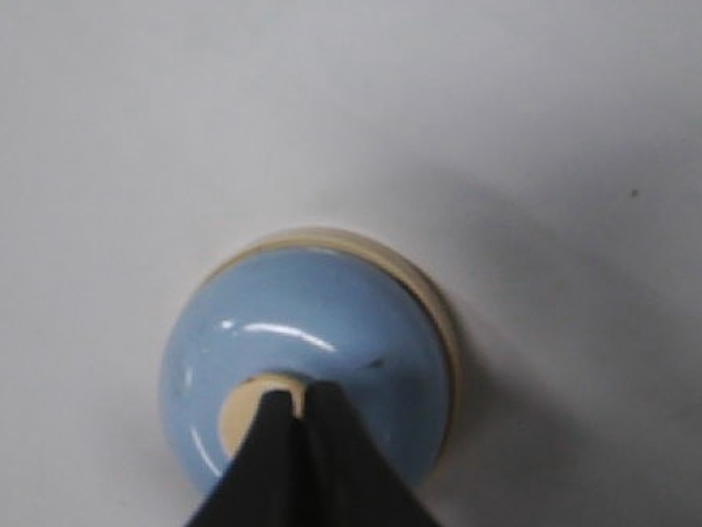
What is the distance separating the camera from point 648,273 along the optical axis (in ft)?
0.543

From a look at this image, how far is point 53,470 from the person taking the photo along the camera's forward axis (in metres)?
0.190

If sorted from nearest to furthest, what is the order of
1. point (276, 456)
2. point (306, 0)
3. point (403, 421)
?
1. point (276, 456)
2. point (403, 421)
3. point (306, 0)

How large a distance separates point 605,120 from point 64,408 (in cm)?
13.9

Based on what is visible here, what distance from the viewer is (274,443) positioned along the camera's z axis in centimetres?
9.5

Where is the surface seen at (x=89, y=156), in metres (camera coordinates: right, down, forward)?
(-0.061, -0.025, 0.179)

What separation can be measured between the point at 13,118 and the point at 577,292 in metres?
0.133

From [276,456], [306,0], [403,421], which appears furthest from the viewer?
[306,0]

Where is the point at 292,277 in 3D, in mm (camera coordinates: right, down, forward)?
(-11, 3, 146)

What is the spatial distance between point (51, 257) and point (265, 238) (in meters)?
0.053

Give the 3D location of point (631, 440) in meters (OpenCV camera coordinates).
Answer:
(0.058, 0.037, 0.171)

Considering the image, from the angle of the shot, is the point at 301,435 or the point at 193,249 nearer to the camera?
the point at 301,435

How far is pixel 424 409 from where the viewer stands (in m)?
0.150

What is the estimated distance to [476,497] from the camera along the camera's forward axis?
17.7 cm

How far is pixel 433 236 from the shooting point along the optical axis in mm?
170

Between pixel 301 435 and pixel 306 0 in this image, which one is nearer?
pixel 301 435

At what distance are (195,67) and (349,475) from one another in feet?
0.371

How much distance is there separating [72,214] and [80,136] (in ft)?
0.060

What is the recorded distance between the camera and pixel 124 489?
0.616ft

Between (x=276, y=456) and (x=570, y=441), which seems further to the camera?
(x=570, y=441)

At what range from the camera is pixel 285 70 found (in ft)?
0.557

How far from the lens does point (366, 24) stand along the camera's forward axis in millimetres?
166

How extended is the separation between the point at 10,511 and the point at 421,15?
0.503 feet
